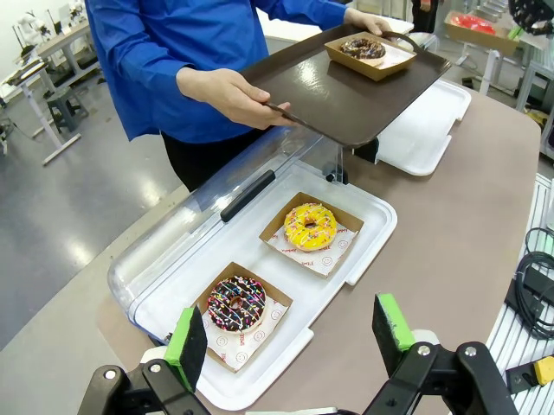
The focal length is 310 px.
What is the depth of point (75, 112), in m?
2.586
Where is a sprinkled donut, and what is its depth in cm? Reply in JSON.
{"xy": [237, 298], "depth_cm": 46.6}
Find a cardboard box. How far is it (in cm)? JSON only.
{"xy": [374, 73], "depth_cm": 48.6}
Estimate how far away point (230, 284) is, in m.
0.484
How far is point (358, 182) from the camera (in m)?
0.641
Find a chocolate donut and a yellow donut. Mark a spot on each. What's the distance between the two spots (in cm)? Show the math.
Chocolate donut: pixel (362, 47), depth ≈ 51.6 cm
Yellow donut: pixel (310, 224), depth ≈ 55.7 cm
Offset across the image ≈ 34.4 cm
Depth offset = 55.7 - 51.6 = 4.1 cm
Total distance = √(offset across the image² + depth offset²) = √(34.4² + 4.1²) = 34.6 cm
